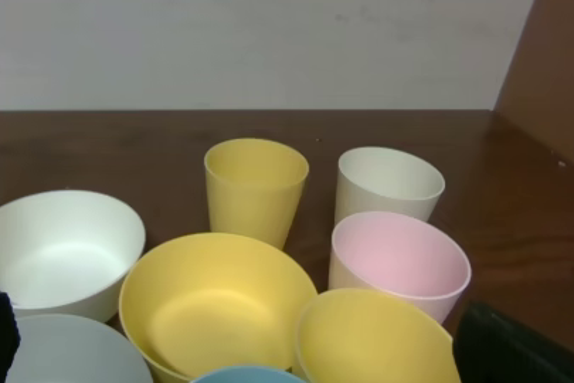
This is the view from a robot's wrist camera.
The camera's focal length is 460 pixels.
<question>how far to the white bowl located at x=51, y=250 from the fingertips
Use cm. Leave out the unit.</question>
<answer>29.7</answer>
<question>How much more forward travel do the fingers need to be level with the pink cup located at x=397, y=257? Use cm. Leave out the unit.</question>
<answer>18.3</answer>
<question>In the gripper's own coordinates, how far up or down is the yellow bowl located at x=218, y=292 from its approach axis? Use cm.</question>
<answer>15.2 down</answer>
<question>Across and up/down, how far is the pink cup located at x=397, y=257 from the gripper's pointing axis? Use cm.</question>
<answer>11.2 right, then 11.2 down</answer>
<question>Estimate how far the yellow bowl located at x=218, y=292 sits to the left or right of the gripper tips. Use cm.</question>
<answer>0.8 left</answer>
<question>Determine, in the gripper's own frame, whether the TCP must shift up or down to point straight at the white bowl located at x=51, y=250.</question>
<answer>down</answer>
